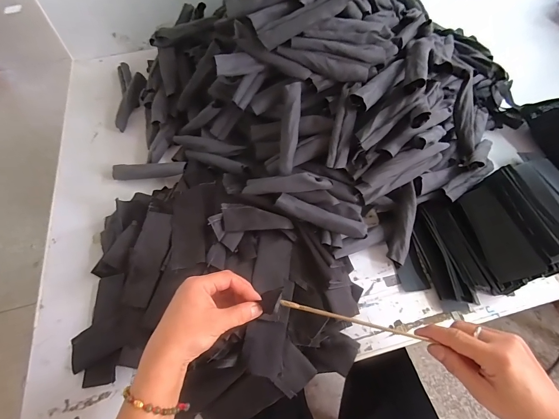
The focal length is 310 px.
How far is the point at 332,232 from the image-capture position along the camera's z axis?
1.645ft

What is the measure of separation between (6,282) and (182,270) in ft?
4.846

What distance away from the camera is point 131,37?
831mm

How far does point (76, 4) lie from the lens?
0.732m

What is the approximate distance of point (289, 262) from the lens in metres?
0.482

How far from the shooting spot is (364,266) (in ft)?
1.690

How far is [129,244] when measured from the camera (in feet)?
1.619

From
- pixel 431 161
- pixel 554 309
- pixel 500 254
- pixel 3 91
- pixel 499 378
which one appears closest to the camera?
pixel 499 378

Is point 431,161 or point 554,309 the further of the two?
point 554,309

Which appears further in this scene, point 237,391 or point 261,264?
point 261,264

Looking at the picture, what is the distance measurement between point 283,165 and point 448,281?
317mm

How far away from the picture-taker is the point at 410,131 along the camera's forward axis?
481mm

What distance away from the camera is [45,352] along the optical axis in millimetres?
452

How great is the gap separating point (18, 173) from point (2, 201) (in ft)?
0.495

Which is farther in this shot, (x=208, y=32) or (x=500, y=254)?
(x=208, y=32)

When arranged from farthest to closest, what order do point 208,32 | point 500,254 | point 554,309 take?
point 554,309 → point 208,32 → point 500,254

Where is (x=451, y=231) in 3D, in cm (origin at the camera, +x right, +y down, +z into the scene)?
(28.1, 3.5, 50.1)

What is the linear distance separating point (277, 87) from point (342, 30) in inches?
5.15

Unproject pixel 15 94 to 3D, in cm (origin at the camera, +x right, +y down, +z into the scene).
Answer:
(-156.2, -68.3, 181.3)

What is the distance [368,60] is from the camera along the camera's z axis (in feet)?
1.581

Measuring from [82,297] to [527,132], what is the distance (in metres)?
0.896

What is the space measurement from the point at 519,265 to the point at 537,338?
1.051 metres

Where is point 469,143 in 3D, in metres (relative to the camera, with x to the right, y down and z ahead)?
(0.349, -0.122, 0.564)
